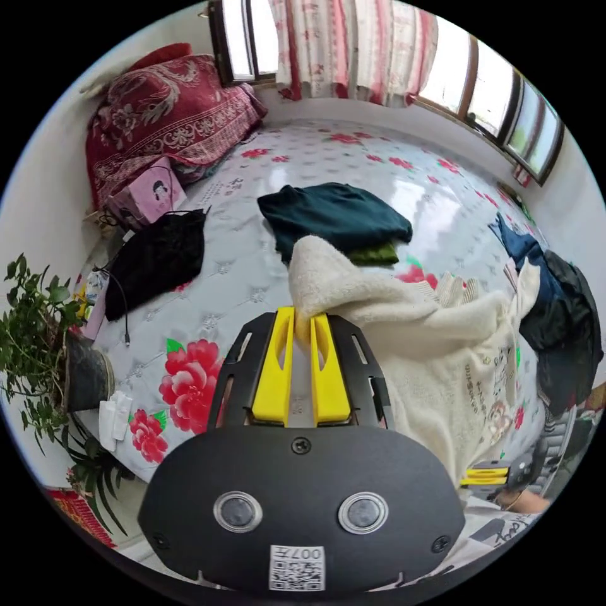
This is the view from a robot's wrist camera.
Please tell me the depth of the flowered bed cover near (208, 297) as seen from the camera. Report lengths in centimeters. I'd say 35.6 centimeters.
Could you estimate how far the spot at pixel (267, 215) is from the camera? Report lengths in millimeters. It's 406 millimeters away.
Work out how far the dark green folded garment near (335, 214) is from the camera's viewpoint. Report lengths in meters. Close to 0.379 meters.
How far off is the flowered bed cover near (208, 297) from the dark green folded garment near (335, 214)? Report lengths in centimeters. Somewhere around 34.5 centimeters.
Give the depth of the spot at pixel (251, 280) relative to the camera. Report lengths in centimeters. I'd say 36.9 centimeters.
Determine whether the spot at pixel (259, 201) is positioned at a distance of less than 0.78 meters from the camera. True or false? True.
